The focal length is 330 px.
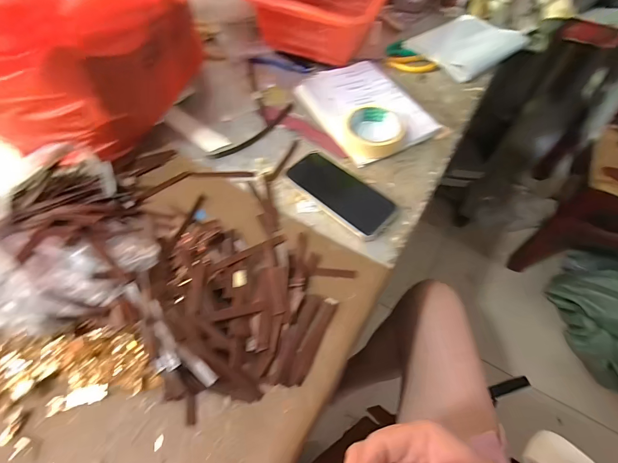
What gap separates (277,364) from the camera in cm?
33.3

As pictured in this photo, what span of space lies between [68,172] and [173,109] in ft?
0.637

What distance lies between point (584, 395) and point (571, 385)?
1.51 inches

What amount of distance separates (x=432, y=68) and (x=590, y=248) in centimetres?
87.6

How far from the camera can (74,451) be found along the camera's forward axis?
11.63 inches

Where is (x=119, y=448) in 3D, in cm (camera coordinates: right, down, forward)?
(-17.1, 19.6, 29.8)

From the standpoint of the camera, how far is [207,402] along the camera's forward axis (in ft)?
1.038

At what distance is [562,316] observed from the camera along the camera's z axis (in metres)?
1.098

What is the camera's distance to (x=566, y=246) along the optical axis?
113.3 centimetres

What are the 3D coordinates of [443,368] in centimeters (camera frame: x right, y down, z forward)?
(21.0, 21.4, 51.5)

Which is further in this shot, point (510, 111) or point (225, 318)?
point (510, 111)

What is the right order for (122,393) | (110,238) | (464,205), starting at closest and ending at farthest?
(122,393) < (110,238) < (464,205)

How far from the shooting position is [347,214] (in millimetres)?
534

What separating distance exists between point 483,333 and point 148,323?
1098mm

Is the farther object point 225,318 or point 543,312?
point 543,312

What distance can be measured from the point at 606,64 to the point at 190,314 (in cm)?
121.6

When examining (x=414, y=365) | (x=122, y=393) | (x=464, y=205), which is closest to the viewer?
(x=122, y=393)

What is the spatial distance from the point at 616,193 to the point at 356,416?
0.854m

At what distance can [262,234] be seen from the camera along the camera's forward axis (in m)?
0.423

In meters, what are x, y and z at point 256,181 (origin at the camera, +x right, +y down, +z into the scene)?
(-0.075, -0.070, 0.469)

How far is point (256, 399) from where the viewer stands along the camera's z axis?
0.320 meters

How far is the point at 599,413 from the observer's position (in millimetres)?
1015

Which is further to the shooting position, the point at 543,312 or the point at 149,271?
the point at 543,312
